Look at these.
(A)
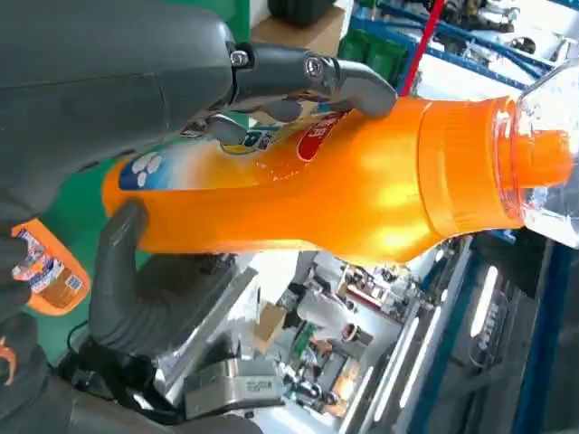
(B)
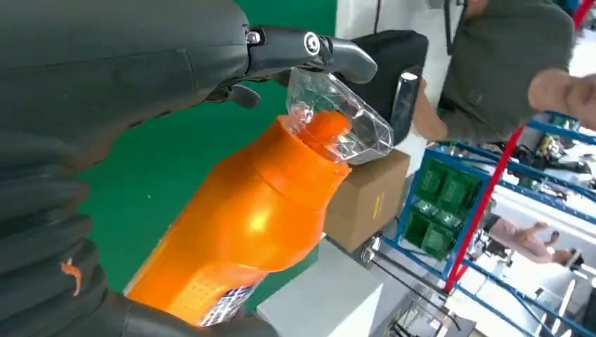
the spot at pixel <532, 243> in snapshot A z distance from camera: 2.964 m.
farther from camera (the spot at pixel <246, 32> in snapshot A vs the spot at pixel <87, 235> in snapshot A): The spot at pixel <246, 32> in snapshot A.
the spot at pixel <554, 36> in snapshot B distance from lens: 0.774 m.
